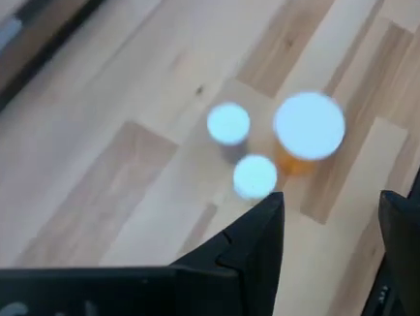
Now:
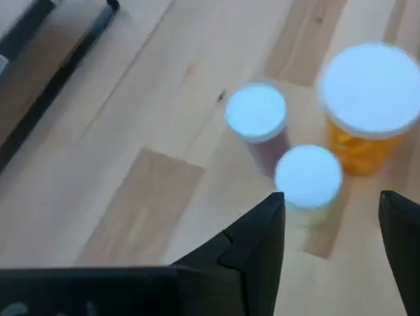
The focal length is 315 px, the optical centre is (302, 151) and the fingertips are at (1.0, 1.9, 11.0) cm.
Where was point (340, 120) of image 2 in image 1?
[283, 145]
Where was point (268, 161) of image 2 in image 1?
[230, 157]
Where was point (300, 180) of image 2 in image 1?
[250, 181]
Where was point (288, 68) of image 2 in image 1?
[258, 78]
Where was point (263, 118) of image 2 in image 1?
[232, 131]
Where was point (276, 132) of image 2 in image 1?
[239, 141]
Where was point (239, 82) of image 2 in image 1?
[216, 82]
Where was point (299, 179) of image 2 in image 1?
[250, 179]
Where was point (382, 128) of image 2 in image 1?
[308, 156]
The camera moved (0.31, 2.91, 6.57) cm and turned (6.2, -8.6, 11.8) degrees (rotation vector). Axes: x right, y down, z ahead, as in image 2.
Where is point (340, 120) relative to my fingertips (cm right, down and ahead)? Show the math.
Match in image 1: (283, 145)
Lens distortion: small
Without the rotation = (283, 145) rotated by (-6.2, 8.6, -11.8) degrees = (333, 178)
Parallax in y = 178 - 120 = 58 px
Pixels from centre = 178 - 151 = 27 px
Depth = (focal length · move down - pixels from centre · move ahead) / parallax = (315 · 2.91 - 27 · 6.57) / 58 = (916.65 - 177.39) / 58 = 739.26 / 58 = 12.7 cm
Right of the camera = (x - centre x) · depth / focal length = (340 - 302) · 12.7 / 315 = 1.5 cm
Down from the camera = (y - centre y) · depth / focal length = (120 - 151) · 12.7 / 315 = -1.2 cm
From the fingertips = (right, down, depth) - fingertips = (1.5, -1.2, 12.7) - (1.0, 1.9, 11.0) = (0.5, -3.1, 1.7) cm
Is that point where the fingertips would close? no
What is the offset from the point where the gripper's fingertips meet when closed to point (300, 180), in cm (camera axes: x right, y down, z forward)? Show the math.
Match in image 1: (250, 181)
Lens distortion: small
Without the rotation = (250, 181) rotated by (-6.2, 8.6, -11.8) degrees = (308, 220)
Parallax in y = 220 - 180 = 40 px
Pixels from centre = 220 - 151 = 69 px
Depth = (focal length · move down - pixels from centre · move ahead) / parallax = (315 · 2.91 - 69 · 6.57) / 40 = (916.65 - 453.33) / 40 = 463.32 / 40 = 11.6 cm
Right of the camera = (x - centre x) · depth / focal length = (300 - 302) · 11.6 / 315 = -0.1 cm
Down from the camera = (y - centre y) · depth / focal length = (180 - 151) · 11.6 / 315 = 1.1 cm
From the fingertips = (right, down, depth) - fingertips = (-0.1, 1.1, 11.6) - (1.0, 1.9, 11.0) = (-1.1, -0.8, 0.6) cm
Is that point where the fingertips would close? maybe
